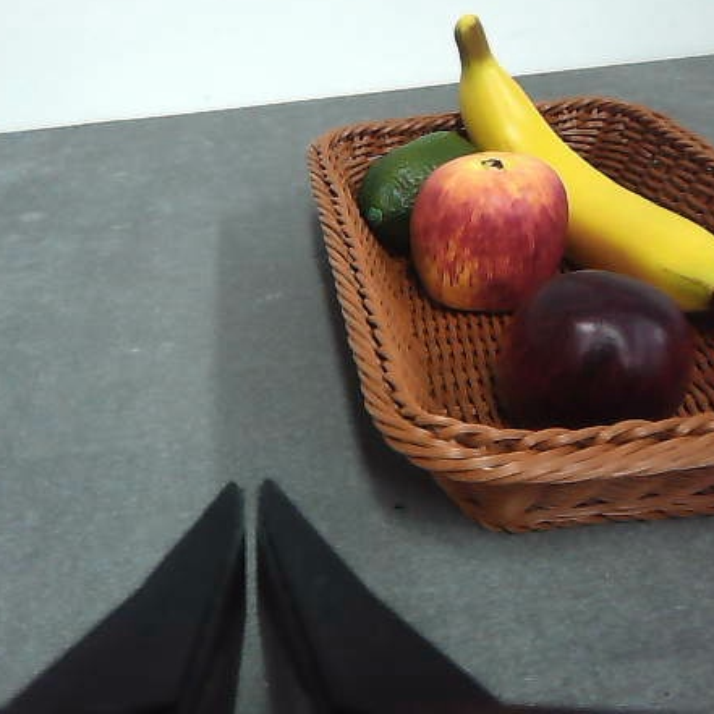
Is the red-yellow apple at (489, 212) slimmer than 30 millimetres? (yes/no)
No.
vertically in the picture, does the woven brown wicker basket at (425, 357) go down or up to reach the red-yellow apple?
Up.
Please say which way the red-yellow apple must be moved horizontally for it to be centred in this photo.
Left.
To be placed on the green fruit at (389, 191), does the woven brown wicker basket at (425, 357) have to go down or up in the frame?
Up.
